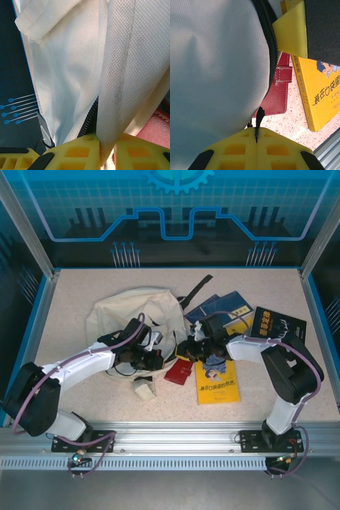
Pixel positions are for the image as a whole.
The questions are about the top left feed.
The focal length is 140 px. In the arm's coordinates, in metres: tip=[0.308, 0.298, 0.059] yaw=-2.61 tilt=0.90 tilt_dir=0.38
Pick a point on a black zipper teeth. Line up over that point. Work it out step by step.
Black zipper teeth: pixel (90, 120)
Where the gripper would land: (126, 127)
Offset right in the image ≈ -0.004 m
Offset up in the image ≈ 0.016 m
Image right, in the arm's axes = (cos(yaw), sin(yaw)) = (cos(-2.61), sin(-2.61)) = (-0.862, -0.507)
Image up, in the arm's axes = (-sin(yaw), cos(yaw)) = (0.507, -0.862)
Move = offset right × image right + offset up × image up = -0.004 × (-0.862, -0.507) + 0.016 × (0.507, -0.862) = (0.012, -0.012) m
Goal = tip + move = (0.308, 0.298) + (0.012, -0.012) = (0.320, 0.286) m
Distance to move = √(0.012² + (-0.012)²) = 0.017 m
Lined up before the move (within 0.02 m)? 0.017 < 0.02, so yes
